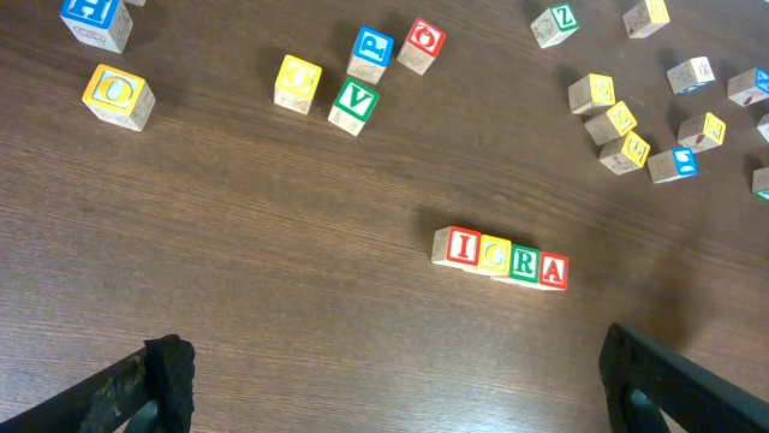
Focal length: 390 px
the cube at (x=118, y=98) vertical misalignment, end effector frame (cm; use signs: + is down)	-2.9
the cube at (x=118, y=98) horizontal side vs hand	left
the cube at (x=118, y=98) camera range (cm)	26.6
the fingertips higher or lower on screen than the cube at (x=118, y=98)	lower
